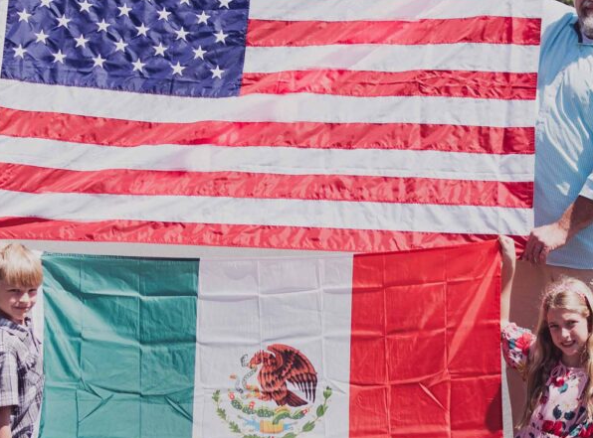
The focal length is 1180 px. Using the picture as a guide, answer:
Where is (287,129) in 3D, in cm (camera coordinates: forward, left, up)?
(510, 4, 39)

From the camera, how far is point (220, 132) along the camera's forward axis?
16.7 feet

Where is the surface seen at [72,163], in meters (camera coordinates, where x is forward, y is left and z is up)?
(5.01, 0.95, 0.24)

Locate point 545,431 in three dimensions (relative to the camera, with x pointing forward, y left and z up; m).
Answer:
(4.60, -0.96, -0.82)

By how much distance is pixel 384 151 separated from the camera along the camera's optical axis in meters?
5.08

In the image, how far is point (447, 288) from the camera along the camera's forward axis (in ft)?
15.8

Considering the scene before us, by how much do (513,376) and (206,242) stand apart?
4.82 ft

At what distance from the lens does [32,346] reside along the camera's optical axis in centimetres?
451

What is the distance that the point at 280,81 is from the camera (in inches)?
204

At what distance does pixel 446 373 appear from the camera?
15.7 ft

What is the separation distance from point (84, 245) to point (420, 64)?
5897 millimetres

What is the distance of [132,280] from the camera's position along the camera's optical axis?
188 inches

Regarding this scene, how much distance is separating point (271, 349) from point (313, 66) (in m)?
1.28

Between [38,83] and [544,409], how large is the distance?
2.49m

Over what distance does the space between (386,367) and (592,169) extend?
1.18 m

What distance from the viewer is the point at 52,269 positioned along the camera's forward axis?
4725mm

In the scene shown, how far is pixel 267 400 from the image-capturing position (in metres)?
4.76

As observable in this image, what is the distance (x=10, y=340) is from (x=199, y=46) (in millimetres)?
1585
